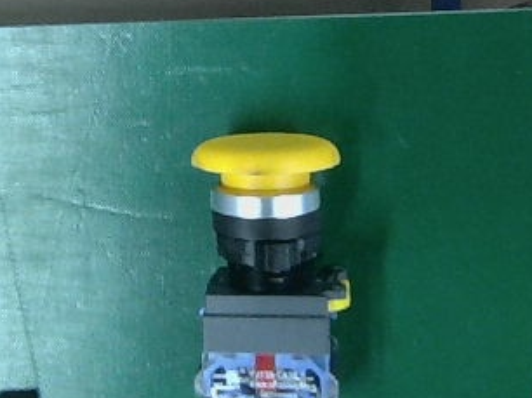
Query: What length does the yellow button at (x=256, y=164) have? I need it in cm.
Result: 4.0cm.
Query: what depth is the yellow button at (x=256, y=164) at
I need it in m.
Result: 0.210m.
